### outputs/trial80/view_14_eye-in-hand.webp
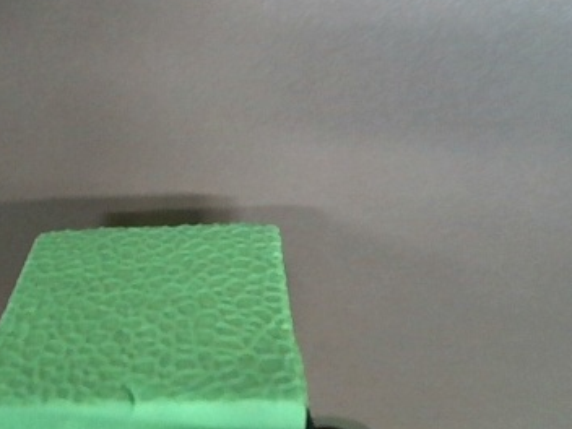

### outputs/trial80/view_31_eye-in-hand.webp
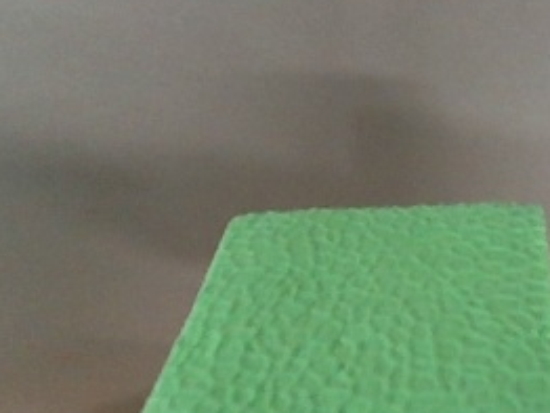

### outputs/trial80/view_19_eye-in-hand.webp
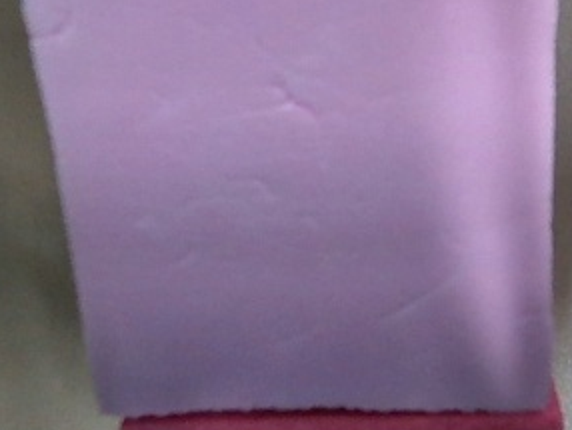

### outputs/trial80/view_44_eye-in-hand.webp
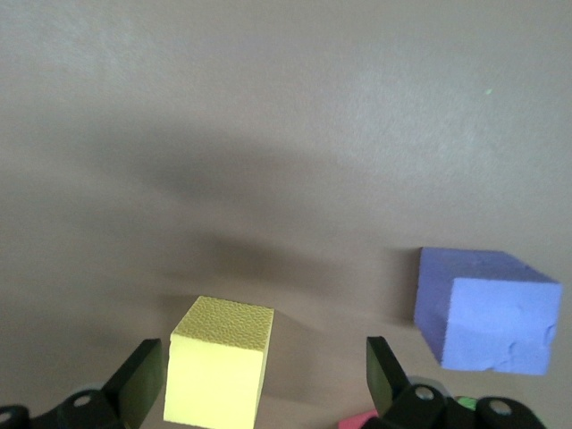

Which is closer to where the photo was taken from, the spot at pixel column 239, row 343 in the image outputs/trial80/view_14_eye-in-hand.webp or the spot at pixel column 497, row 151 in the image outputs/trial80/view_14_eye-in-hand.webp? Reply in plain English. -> In the comparison between the spot at pixel column 239, row 343 in the image outputs/trial80/view_14_eye-in-hand.webp and the spot at pixel column 497, row 151 in the image outputs/trial80/view_14_eye-in-hand.webp, the closer to the camera is the spot at pixel column 239, row 343 in the image outputs/trial80/view_14_eye-in-hand.webp.
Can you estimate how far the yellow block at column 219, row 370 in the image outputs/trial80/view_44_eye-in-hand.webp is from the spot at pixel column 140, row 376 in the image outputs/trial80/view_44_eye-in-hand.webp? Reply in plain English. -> The actual distance between the spot at pixel column 140, row 376 in the image outputs/trial80/view_44_eye-in-hand.webp and the yellow block at column 219, row 370 in the image outputs/trial80/view_44_eye-in-hand.webp is close to 3.6in.
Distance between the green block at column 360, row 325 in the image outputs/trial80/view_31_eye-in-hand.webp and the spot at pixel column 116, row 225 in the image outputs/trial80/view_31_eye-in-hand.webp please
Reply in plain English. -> Between the green block at column 360, row 325 in the image outputs/trial80/view_31_eye-in-hand.webp and the spot at pixel column 116, row 225 in the image outputs/trial80/view_31_eye-in-hand.webp, the distance is 7.3in.
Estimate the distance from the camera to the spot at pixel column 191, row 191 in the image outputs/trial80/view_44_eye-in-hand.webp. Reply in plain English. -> The image puts the spot at pixel column 191, row 191 in the image outputs/trial80/view_44_eye-in-hand.webp at a depth of 9.8in.
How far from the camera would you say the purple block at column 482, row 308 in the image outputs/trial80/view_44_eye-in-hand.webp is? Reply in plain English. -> In camera coordinates, the purple block at column 482, row 308 in the image outputs/trial80/view_44_eye-in-hand.webp has a depth of 7.6in.
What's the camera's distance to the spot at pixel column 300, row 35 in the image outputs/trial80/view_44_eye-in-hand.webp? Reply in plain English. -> The spot at pixel column 300, row 35 in the image outputs/trial80/view_44_eye-in-hand.webp sits 8.8in from the camera.
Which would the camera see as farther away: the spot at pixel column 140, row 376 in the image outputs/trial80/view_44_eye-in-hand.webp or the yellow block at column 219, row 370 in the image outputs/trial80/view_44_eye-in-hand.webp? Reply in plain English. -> Ranking the spot at pixel column 140, row 376 in the image outputs/trial80/view_44_eye-in-hand.webp and the yellow block at column 219, row 370 in the image outputs/trial80/view_44_eye-in-hand.webp by depth, the farther comes out as the yellow block at column 219, row 370 in the image outputs/trial80/view_44_eye-in-hand.webp.
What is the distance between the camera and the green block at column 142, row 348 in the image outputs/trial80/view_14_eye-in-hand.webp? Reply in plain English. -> The depth of the green block at column 142, row 348 in the image outputs/trial80/view_14_eye-in-hand.webp is 4.4in.
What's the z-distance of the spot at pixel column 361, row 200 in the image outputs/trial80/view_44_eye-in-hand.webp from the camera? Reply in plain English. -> From where the picture was taken, the spot at pixel column 361, row 200 in the image outputs/trial80/view_44_eye-in-hand.webp is about 9.5in away.
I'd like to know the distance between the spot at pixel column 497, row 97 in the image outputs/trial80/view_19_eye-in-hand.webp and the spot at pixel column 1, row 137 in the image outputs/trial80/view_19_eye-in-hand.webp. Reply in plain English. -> Straight-line distance, the spot at pixel column 497, row 97 in the image outputs/trial80/view_19_eye-in-hand.webp to the spot at pixel column 1, row 137 in the image outputs/trial80/view_19_eye-in-hand.webp: 4.6in.
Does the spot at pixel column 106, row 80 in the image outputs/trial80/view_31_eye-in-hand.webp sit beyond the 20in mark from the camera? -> nope
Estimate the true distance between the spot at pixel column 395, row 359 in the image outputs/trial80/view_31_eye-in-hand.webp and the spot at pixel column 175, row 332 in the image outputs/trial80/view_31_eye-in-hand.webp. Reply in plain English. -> The vector from the spot at pixel column 395, row 359 in the image outputs/trial80/view_31_eye-in-hand.webp to the spot at pixel column 175, row 332 in the image outputs/trial80/view_31_eye-in-hand.webp has a length of 8.0in.
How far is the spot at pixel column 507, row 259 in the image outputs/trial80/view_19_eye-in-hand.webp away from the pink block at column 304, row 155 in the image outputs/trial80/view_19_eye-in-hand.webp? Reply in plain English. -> Taking depth into account, the spot at pixel column 507, row 259 in the image outputs/trial80/view_19_eye-in-hand.webp and the pink block at column 304, row 155 in the image outputs/trial80/view_19_eye-in-hand.webp are 1.1in apart.
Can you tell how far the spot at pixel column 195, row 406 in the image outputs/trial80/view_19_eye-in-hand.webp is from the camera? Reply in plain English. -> From where the picture was taken, the spot at pixel column 195, row 406 in the image outputs/trial80/view_19_eye-in-hand.webp is about 4.1in away.
